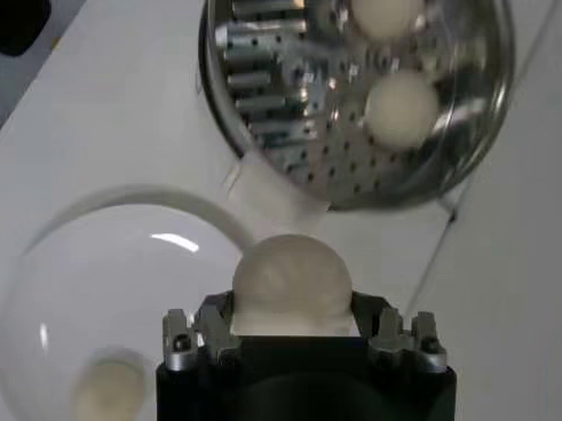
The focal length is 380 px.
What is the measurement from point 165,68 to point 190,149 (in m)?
0.107

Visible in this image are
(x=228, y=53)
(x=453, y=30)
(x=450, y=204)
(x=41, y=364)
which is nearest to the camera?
(x=228, y=53)

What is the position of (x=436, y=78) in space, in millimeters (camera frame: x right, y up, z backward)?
(166, 141, -402)

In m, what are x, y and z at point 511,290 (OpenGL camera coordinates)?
(0.387, -0.134, -0.632)

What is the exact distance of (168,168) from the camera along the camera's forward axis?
481 mm

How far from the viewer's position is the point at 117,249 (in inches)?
18.08

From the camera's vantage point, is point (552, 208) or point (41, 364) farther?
point (552, 208)

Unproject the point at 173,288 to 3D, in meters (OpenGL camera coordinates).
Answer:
(-0.140, -0.102, -0.484)

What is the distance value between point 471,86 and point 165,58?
14.13 inches

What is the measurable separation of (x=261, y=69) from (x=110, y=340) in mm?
372

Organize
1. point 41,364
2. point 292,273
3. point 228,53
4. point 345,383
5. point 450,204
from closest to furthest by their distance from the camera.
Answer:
point 345,383 → point 292,273 → point 228,53 → point 41,364 → point 450,204

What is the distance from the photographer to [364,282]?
1.858 ft

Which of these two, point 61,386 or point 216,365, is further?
point 61,386

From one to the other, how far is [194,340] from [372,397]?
0.072m

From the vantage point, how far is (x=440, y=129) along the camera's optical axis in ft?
1.239

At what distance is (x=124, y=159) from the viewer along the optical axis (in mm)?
466

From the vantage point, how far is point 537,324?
652mm

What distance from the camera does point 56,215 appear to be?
0.446 m

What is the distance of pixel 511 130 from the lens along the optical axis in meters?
0.614

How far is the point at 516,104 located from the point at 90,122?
0.650m

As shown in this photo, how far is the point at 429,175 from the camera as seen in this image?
352 millimetres

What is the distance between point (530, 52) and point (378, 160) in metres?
0.470
